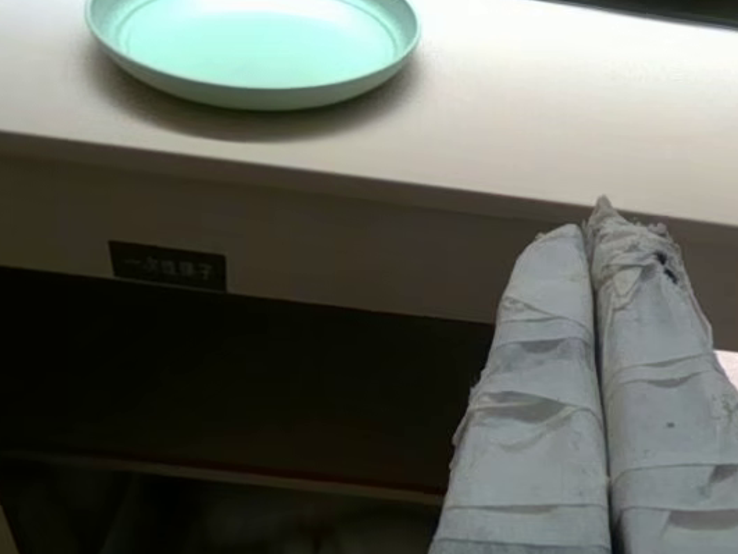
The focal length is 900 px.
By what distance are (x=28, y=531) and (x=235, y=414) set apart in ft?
0.68

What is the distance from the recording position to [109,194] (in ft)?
1.76

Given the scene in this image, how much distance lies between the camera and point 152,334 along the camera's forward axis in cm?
100.1

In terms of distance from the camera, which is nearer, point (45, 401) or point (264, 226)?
point (264, 226)

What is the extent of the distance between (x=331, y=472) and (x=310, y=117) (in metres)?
0.45

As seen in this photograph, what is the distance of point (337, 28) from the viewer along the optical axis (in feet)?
2.11

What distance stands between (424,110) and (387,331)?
48.9cm

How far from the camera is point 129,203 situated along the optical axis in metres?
0.54

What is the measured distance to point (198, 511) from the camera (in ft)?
3.52

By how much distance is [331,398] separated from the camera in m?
0.95

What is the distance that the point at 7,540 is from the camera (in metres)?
0.76

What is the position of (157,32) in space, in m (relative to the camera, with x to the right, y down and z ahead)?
(-0.131, -0.156, 0.607)

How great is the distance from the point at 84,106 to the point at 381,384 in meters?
0.52

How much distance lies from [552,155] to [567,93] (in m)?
0.09

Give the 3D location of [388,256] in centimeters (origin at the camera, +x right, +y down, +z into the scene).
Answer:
(1.4, -1.2, 53.1)

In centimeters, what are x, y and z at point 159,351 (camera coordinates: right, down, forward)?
(-21.2, 7.8, 98.5)

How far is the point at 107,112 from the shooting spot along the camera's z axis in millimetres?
531

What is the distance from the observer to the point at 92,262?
578mm

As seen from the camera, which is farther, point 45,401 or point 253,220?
point 45,401

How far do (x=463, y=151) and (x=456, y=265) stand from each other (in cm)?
6.6
